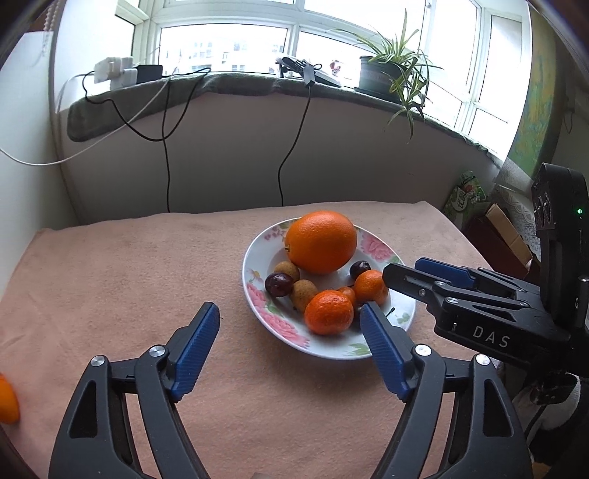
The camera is 18.7 cm above the table.
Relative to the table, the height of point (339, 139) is 7.7 cm.
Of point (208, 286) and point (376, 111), point (376, 111) is higher.
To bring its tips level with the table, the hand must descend 7.5 cm.
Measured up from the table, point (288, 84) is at 18.0 cm.
